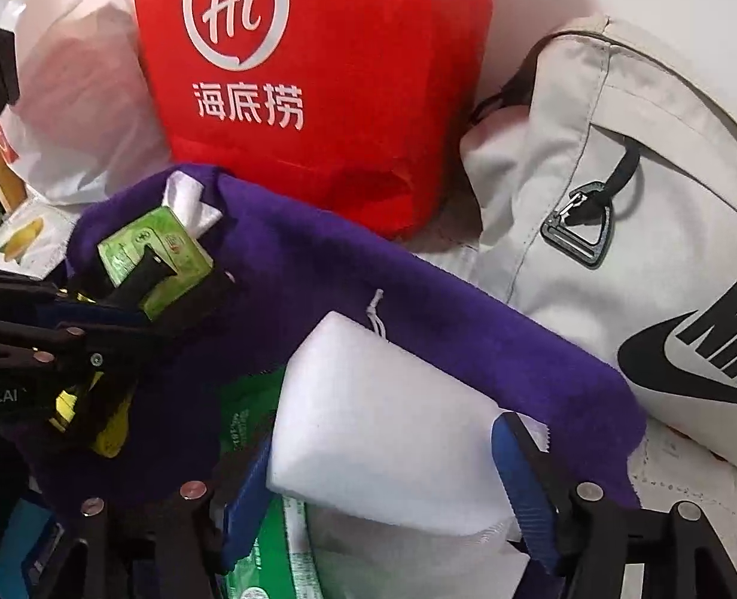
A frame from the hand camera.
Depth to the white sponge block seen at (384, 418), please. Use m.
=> Estimated at 0.098 m.
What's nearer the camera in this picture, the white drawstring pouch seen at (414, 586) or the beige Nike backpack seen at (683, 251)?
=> The white drawstring pouch, I think.
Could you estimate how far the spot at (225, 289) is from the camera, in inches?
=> Depth: 7.6 in.
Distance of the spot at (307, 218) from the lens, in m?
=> Roughly 0.210 m from the viewpoint.
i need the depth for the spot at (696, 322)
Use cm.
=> Depth: 11.8 cm.
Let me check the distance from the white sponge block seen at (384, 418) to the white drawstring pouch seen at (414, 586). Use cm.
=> It's about 5.7 cm.
